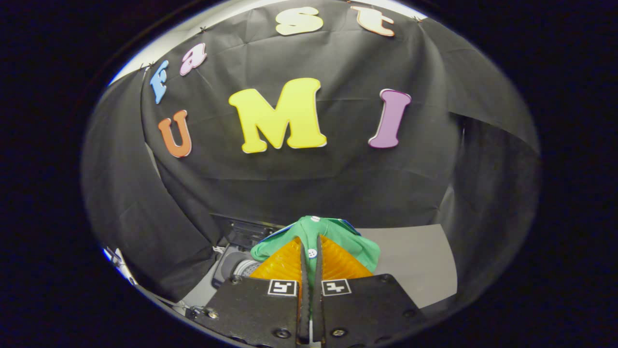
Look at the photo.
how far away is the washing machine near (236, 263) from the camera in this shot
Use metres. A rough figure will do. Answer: Around 0.51 metres
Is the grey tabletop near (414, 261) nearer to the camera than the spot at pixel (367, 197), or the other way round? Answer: The grey tabletop near (414, 261)
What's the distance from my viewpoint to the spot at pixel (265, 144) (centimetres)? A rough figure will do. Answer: Around 60 centimetres
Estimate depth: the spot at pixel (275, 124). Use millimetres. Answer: Around 545 millimetres
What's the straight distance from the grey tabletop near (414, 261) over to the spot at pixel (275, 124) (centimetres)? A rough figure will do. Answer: Around 65 centimetres
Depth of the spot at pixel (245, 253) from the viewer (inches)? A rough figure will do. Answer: Around 21 inches
